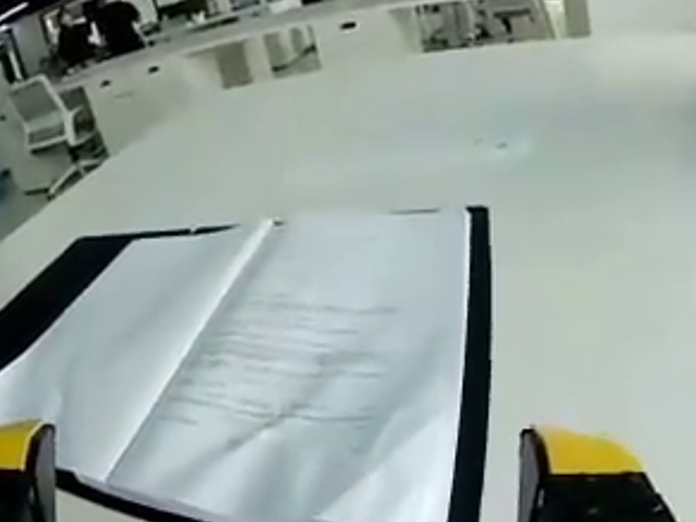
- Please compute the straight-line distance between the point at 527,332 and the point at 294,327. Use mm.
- roughly 155 mm
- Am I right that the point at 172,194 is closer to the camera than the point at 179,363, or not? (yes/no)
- no
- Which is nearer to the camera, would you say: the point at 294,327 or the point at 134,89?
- the point at 294,327
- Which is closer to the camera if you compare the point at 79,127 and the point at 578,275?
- the point at 578,275
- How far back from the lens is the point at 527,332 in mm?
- roughly 304 mm
